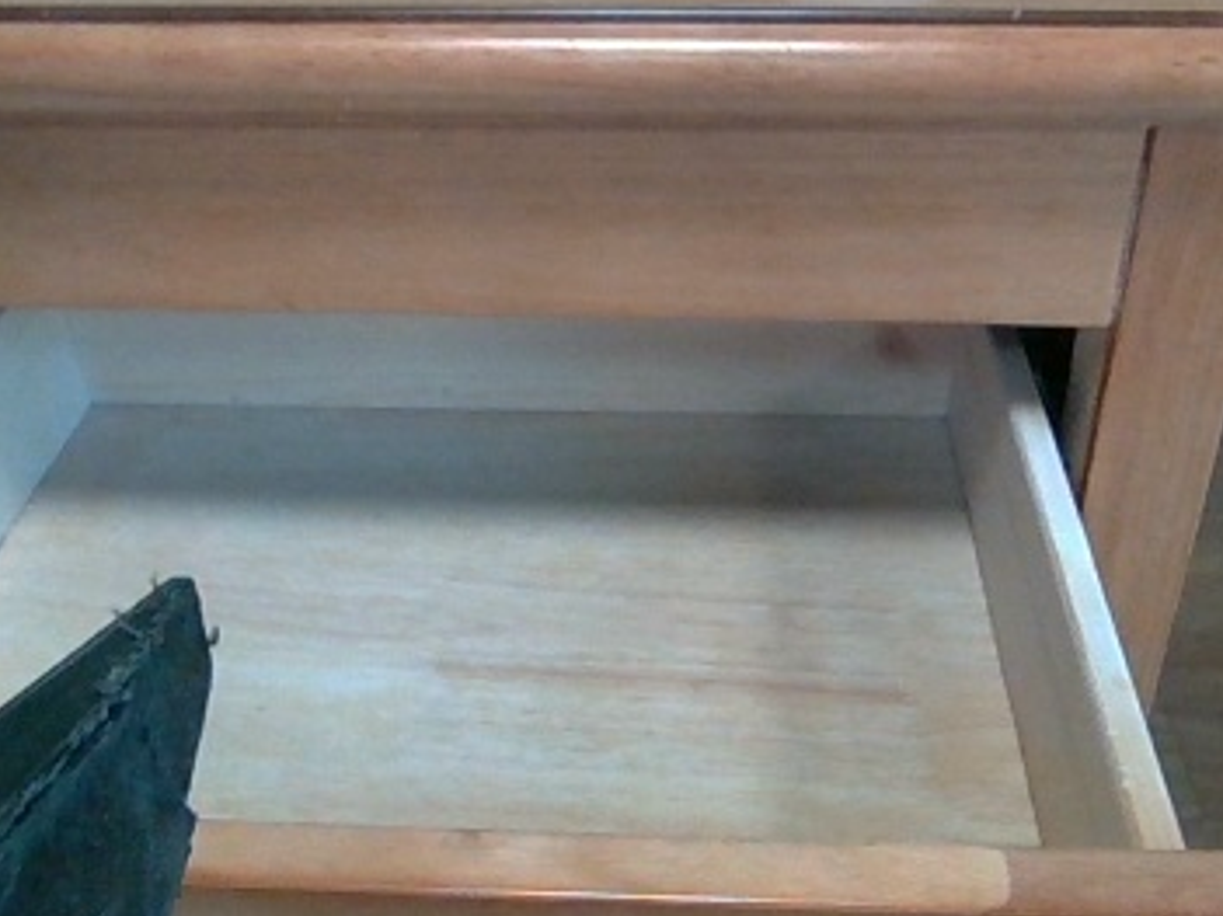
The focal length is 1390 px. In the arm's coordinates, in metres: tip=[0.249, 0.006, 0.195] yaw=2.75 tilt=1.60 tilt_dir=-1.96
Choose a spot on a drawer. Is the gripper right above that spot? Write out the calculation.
Drawer: at (674, 691)
Going straight down, the gripper lands: below the picture
Gap right in the picture: about -0.005 m
Gap up in the picture: about 0.230 m
Picture right, in the arm's axes = (cos(yaw), sin(yaw)) = (cos(2.75), sin(2.75)) = (-0.924, 0.382)
Picture up, in the arm's axes = (-sin(yaw), cos(yaw)) = (-0.382, -0.924)
Move = gap right * picture right + gap up * picture up = -0.005 * (-0.924, 0.382) + 0.230 * (-0.382, -0.924) = (-0.083, -0.214) m
Goal = tip + move = (0.249, 0.006) + (-0.083, -0.214) = (0.166, -0.208) m
Length of the move = sqrt((-0.083)^2 + (-0.214)^2) = 0.230 m
Lined up (within 0.02 m)? 0.230 >= 0.02, so no
